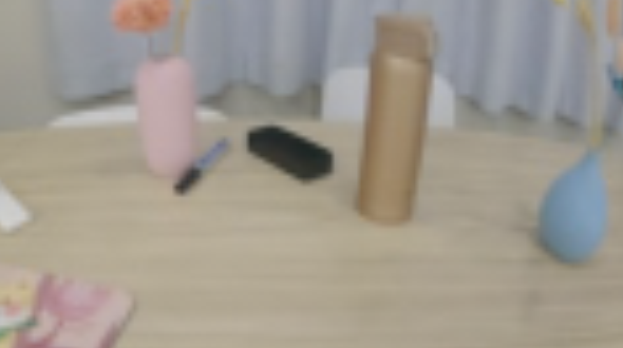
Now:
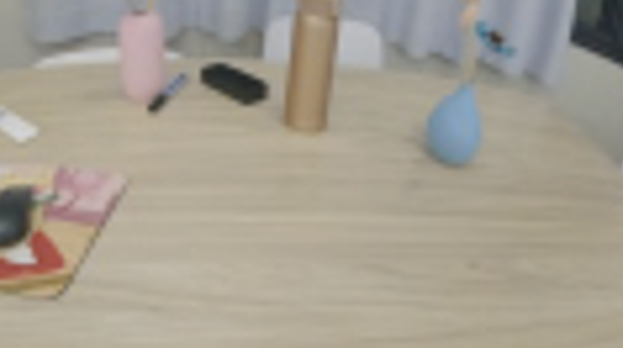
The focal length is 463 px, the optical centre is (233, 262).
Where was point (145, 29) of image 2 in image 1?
[168, 79]
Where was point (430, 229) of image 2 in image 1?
out of view
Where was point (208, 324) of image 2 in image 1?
out of view
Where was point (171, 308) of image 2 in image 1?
out of view
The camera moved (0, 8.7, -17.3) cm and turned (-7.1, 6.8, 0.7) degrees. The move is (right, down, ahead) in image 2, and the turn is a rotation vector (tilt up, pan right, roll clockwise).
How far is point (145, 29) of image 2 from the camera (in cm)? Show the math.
In image 1: (168, 79)
Lens distortion: too large to triangulate
Depth ≈ 61.5 cm
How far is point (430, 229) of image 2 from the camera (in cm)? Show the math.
In image 1: out of view, so can't triangulate
Depth ≈ 51.5 cm
